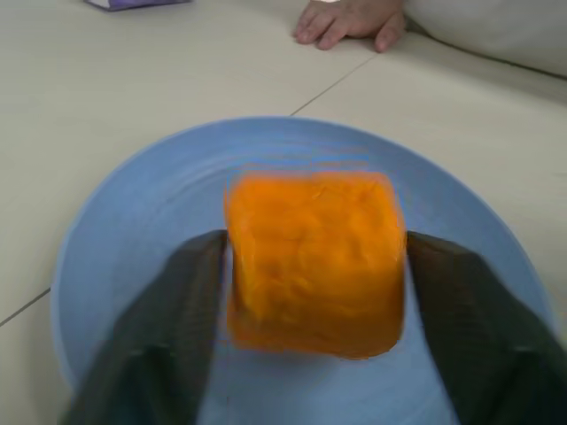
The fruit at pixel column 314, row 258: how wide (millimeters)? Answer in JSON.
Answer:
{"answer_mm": 44}
